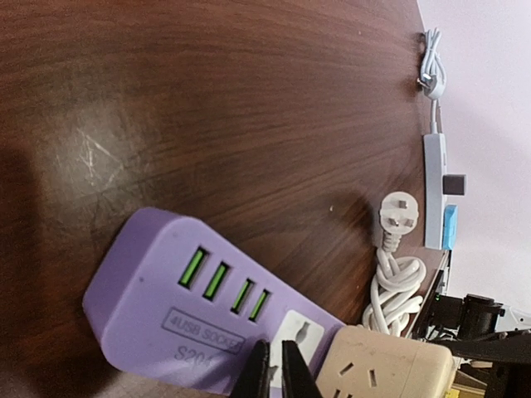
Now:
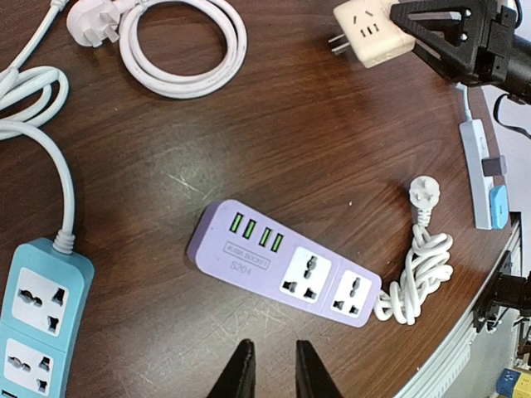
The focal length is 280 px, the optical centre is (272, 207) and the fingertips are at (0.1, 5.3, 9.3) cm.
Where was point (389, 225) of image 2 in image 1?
[351, 250]
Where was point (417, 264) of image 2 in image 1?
[385, 299]
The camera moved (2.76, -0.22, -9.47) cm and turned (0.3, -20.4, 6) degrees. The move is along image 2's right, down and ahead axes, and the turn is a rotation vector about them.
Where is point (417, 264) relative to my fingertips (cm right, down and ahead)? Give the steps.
In image 1: (385, 299)
Lens distortion: large, but it has little effect on this depth
With the camera's turn undone = (385, 299) rotated by (-0.3, 20.4, -6) degrees = (541, 303)
Shift in x = 541 - 417 = 124 px
Pixels from centre = 541 - 272 = 269 px
Depth = (focal length * move right - pixels from centre * move ahead) / shift = (280 * 2.76 - 269 * (-9.47)) / 124 = (772.8 - (-2547.43)) / 124 = 3320.23 / 124 = 26.8 cm
Right of the camera: about 15.5 cm
Down from the camera: about 6.0 cm
Offset = (right, down, depth) - fingertips = (15.5, 6.0, 26.8) - (0.1, 5.3, 9.3) = (15.4, 0.7, 17.5) cm
If I closed now, would that point be between the fingertips? no
